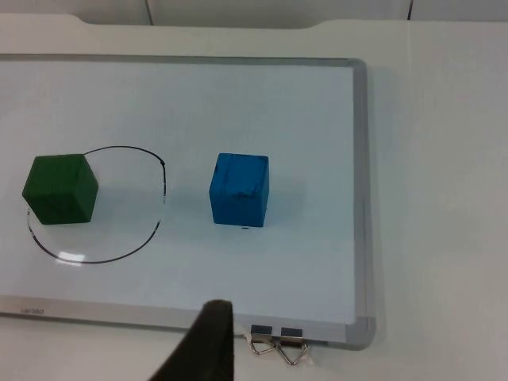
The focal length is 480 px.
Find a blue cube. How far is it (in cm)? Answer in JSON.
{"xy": [240, 189], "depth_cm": 42.9}
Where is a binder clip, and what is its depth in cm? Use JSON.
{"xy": [281, 344], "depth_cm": 39.2}
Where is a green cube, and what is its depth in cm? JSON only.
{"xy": [60, 189], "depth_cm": 44.4}
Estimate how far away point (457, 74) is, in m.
0.599
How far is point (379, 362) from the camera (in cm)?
37.8
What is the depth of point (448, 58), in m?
0.620
